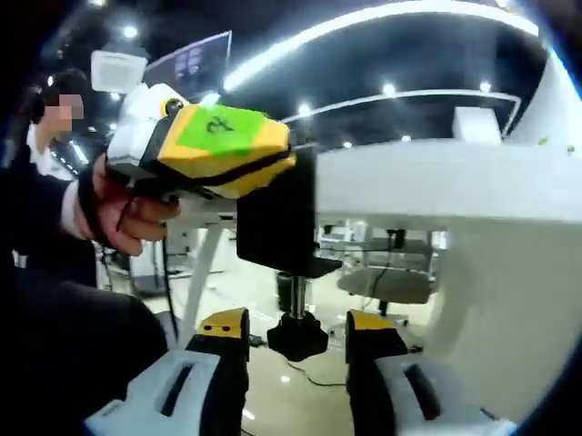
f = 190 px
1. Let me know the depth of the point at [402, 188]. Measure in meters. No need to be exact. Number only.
0.06
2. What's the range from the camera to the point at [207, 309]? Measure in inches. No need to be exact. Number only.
50
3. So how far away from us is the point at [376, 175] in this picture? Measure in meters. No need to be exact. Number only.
0.06
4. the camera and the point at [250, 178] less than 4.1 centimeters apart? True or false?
false
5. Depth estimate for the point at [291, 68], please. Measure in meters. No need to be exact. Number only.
2.20
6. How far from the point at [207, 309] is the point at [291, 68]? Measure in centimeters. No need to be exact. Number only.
315
